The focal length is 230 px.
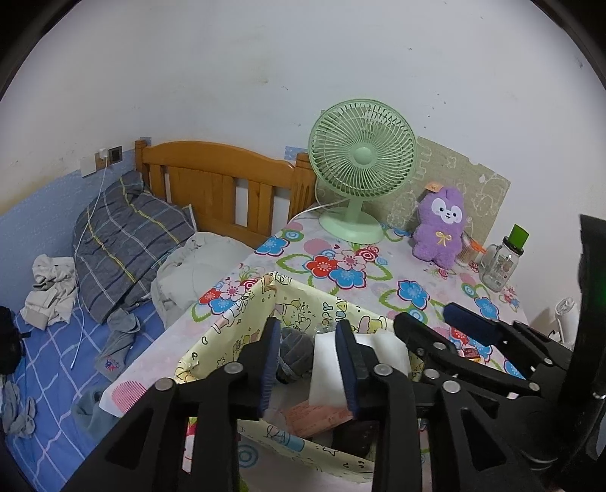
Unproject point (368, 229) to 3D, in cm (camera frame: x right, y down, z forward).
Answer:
(15.9, -8.8, 56.8)

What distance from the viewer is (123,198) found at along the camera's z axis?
0.763 meters

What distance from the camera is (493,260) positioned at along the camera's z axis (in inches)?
18.57

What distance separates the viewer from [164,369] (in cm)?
23.0

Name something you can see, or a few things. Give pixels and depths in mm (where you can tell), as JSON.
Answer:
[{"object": "white folded cloth", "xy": [378, 348]}, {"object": "yellow cartoon-print fabric bin", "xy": [303, 303], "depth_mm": 259}, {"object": "purple plush toy", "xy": [441, 227], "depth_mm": 500}, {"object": "grey rolled sock", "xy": [297, 346], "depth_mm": 233}, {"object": "green desk fan", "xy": [360, 167], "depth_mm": 406}, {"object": "green cap", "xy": [517, 236]}]

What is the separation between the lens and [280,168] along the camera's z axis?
26.48 inches

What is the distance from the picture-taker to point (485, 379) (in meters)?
0.076

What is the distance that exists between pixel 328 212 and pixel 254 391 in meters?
0.577

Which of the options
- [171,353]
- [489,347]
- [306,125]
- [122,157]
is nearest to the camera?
[171,353]

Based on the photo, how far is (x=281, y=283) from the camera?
260 mm

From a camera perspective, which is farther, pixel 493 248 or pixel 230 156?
pixel 230 156

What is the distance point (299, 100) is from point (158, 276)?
692 mm

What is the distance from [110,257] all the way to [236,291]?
0.626m

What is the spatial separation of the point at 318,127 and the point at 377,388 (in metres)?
0.449

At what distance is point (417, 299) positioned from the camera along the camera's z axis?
16.36 inches

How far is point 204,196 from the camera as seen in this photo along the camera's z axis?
0.848 m

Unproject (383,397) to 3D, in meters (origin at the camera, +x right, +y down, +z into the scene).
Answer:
(0.027, 0.046, 0.068)

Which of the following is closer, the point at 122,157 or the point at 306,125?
the point at 306,125
